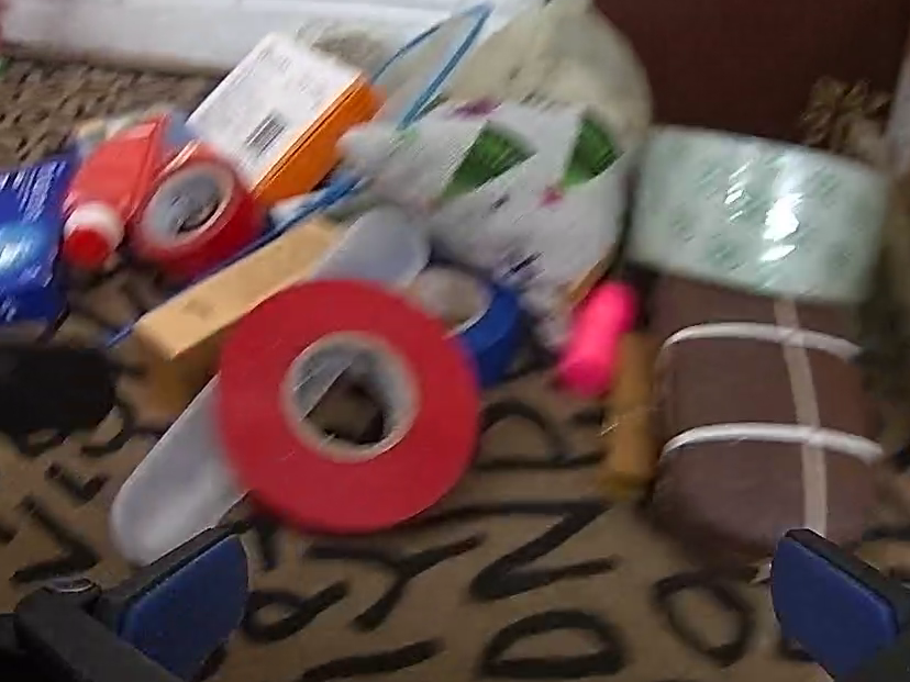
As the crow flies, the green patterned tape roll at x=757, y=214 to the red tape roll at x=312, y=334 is 0.142 meters.
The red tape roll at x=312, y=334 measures 0.073 meters across.
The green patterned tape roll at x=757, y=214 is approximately 0.048 meters in width.
